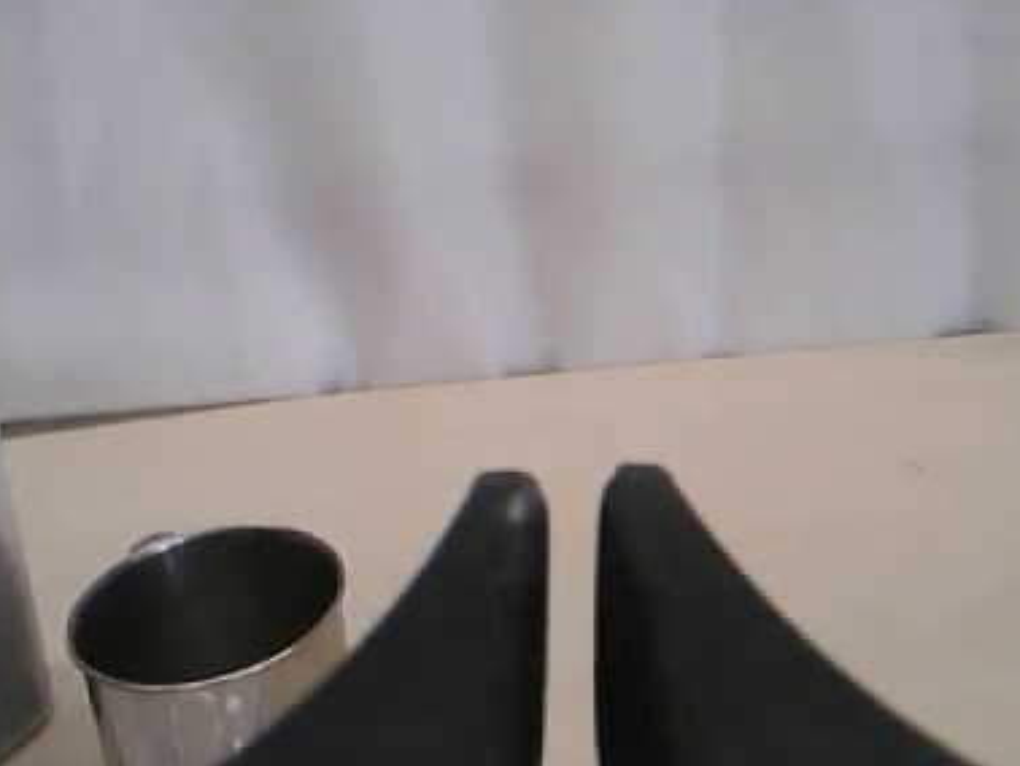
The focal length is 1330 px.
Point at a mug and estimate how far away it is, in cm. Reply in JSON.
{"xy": [209, 632], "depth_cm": 44.7}
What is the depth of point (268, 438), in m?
0.689
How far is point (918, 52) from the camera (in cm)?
68.5
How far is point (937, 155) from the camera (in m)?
0.708
